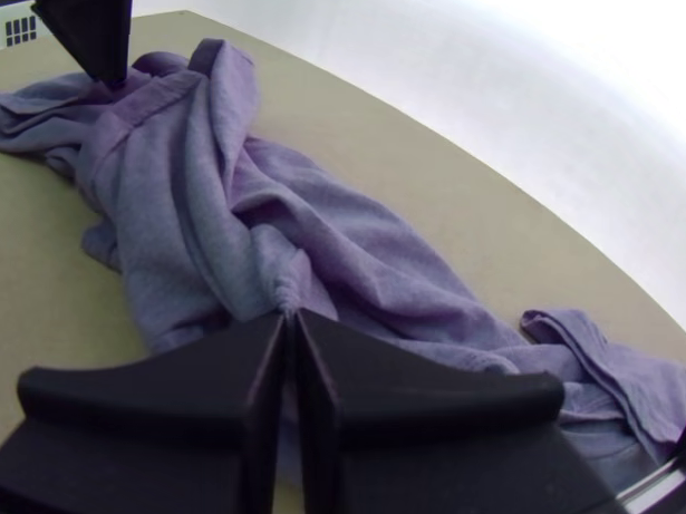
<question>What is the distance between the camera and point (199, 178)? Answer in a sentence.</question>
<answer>Seen from the camera, point (199, 178) lies at a depth of 14.6 cm.</answer>
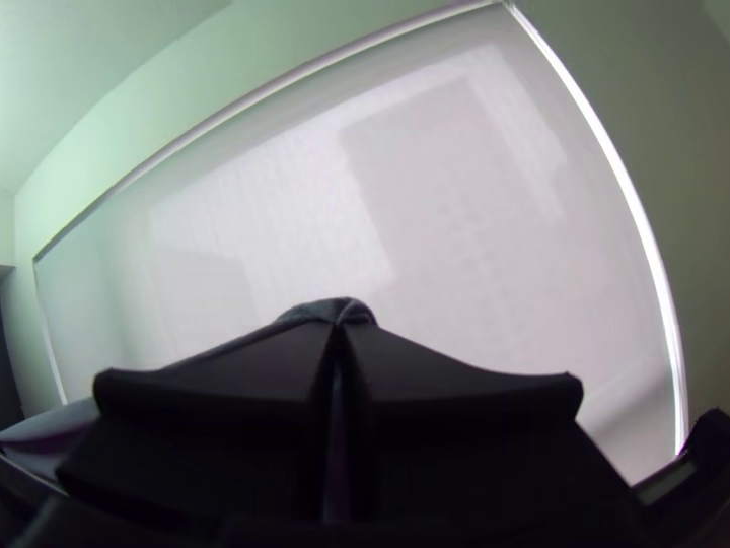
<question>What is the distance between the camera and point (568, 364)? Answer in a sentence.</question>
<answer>Seen from the camera, point (568, 364) lies at a depth of 65.1 cm.</answer>
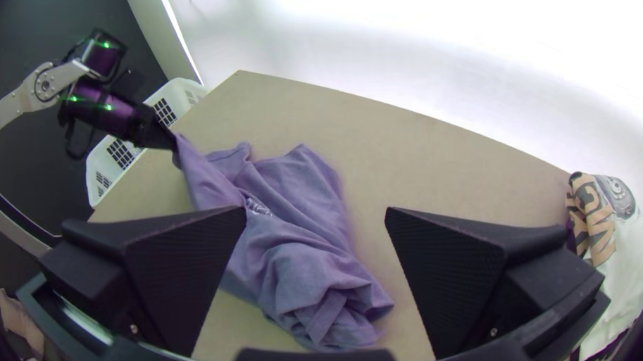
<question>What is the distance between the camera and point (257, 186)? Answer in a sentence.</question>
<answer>Seen from the camera, point (257, 186) lies at a depth of 35.0 cm.</answer>
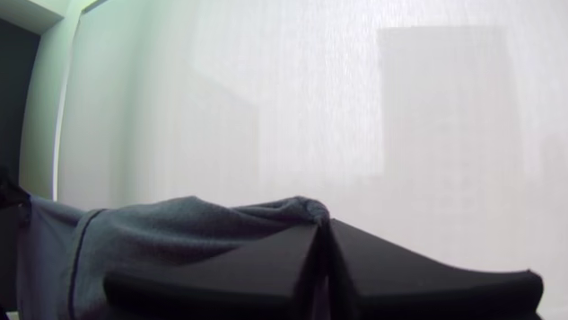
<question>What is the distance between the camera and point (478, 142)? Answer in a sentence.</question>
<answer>Seen from the camera, point (478, 142) lies at a depth of 48.8 cm.</answer>
